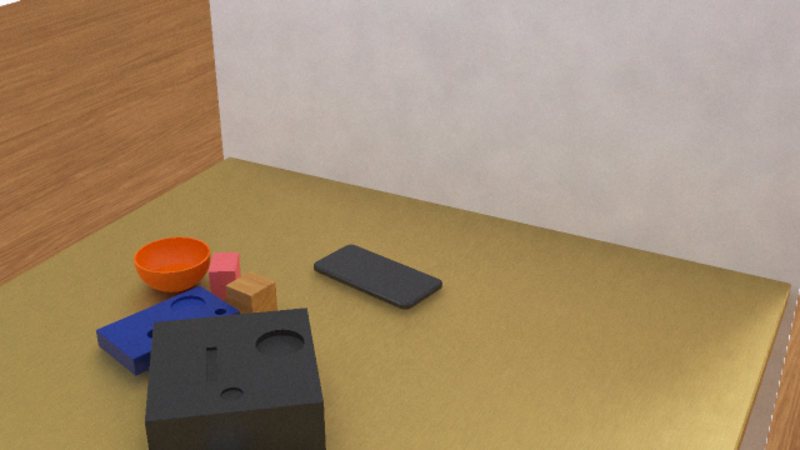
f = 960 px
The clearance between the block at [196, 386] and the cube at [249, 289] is 0.07 m.
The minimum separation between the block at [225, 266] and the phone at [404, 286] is 0.09 m.
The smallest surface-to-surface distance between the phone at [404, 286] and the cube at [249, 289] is 0.09 m.
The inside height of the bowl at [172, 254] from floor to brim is 0.03 m.
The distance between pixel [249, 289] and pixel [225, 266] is 0.06 m.
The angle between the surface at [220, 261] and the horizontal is 0°.
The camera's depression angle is 27°.
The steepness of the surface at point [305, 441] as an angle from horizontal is 90°.
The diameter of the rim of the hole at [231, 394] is 0.02 m.
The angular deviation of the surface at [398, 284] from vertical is 90°.
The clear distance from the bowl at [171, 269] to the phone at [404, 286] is 0.13 m.
